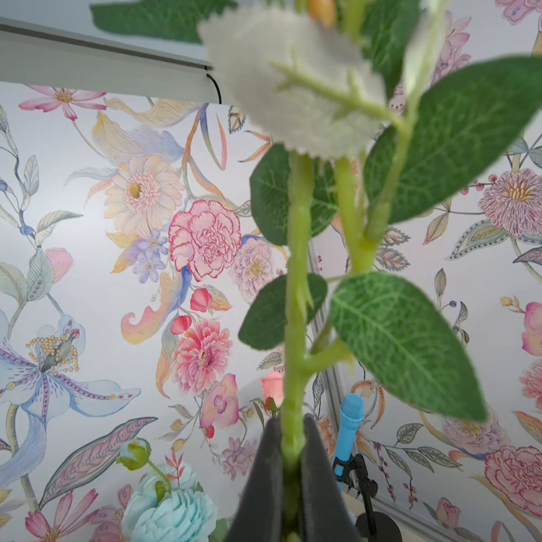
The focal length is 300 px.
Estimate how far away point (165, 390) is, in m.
0.531
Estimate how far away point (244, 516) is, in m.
0.061
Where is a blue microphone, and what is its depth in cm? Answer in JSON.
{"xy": [352, 411], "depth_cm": 60.4}
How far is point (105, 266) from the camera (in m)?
0.483
